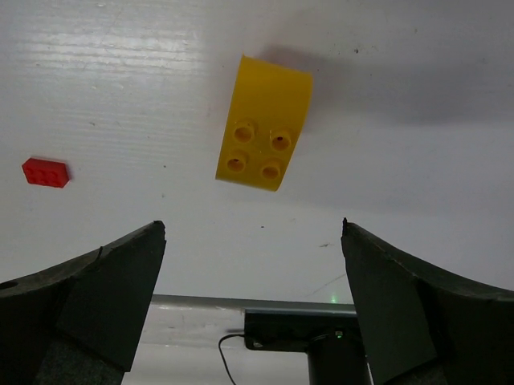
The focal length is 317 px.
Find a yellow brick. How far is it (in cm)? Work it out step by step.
Position in the image: (264, 122)
Opposite edges: (250, 186), (279, 66)
Size in the image = √((279 − 250)² + (186 − 66)²) = 123 px
Physical size ≈ 5.6 cm
Depth = focal length × physical size ÷ size in the image = 317 × 5.6 ÷ 123 = 14.4 cm
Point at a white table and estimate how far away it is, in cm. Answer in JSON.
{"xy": [417, 161], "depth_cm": 21.0}
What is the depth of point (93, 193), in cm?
23.6
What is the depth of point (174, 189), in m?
0.231
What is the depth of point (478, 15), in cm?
15.4
